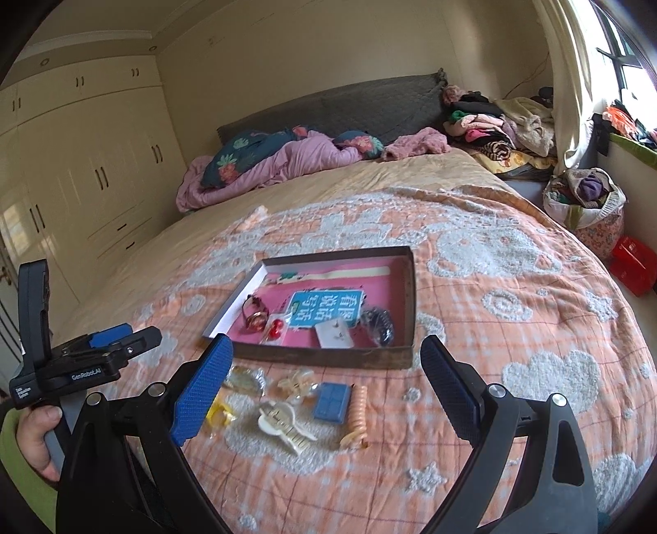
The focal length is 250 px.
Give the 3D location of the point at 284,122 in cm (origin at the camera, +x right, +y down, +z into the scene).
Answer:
(-36.8, -129.9, 193.4)

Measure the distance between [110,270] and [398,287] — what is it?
2421 mm

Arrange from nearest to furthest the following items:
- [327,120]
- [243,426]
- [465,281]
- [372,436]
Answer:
[372,436] < [243,426] < [465,281] < [327,120]

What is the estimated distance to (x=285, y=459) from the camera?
8.10 inches

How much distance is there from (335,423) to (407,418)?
7.6 cm

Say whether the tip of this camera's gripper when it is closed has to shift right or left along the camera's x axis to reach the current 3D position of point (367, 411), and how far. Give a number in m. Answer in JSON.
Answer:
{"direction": "right", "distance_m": 0.042}

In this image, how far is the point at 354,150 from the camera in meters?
1.468

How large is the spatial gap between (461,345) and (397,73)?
228.5 centimetres

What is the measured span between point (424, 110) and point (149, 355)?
7.151ft

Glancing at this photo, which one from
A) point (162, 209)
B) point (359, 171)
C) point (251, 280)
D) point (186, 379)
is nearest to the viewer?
point (186, 379)

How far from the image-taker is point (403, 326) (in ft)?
1.048

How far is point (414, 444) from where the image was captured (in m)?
0.187

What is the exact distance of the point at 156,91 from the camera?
192.0 cm

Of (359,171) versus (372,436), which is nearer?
(372,436)

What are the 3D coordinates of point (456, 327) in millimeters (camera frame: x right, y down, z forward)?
(165, 73, 284)

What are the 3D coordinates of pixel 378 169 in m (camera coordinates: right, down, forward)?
(0.266, -0.514, 1.203)

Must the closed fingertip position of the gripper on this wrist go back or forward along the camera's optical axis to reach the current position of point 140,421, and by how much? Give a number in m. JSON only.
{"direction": "back", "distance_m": 0.076}

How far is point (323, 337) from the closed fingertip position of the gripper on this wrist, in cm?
20.5

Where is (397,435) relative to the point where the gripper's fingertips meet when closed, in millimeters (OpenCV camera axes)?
(69, 127, 73)

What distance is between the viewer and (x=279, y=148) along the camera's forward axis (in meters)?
1.525

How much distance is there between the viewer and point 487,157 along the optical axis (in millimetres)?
1186

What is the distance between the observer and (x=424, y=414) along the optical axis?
21.0cm

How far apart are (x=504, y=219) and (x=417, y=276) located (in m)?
0.307

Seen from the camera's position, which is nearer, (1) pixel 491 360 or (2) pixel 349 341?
(1) pixel 491 360

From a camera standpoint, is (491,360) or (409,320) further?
(409,320)

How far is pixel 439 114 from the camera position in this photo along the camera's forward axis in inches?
61.92

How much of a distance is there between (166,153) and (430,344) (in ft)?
10.446
